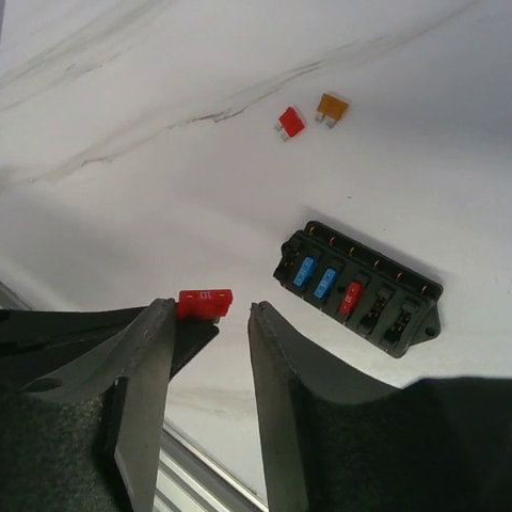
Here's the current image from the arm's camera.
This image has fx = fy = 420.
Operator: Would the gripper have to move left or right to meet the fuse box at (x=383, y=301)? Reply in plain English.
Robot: To bring the tool in line with the fuse box, nudge it right.
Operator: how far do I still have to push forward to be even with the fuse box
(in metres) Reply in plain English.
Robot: Along where the gripper points, the separation between its tips and the fuse box is 0.055 m.
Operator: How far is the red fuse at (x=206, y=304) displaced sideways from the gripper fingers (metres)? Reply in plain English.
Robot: In the left-right direction, the red fuse at (x=206, y=304) is displaced from the claw by 0.001 m right.
